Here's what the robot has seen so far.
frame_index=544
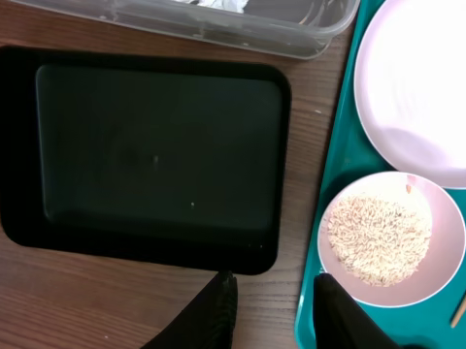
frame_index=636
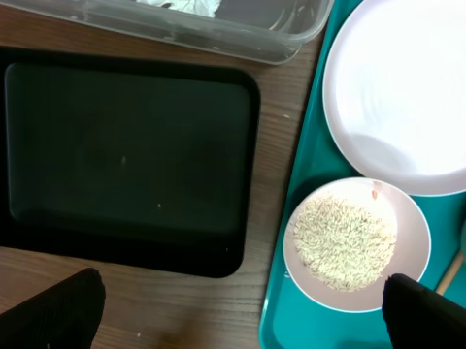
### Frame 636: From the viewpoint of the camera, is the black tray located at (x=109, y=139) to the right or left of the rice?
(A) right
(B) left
B

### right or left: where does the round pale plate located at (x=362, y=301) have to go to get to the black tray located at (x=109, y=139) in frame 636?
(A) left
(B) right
A

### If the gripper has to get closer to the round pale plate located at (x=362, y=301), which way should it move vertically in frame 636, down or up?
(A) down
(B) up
A

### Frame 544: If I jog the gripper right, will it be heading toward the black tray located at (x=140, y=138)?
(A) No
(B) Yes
A

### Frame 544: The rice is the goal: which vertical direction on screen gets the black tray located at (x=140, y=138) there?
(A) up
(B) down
B

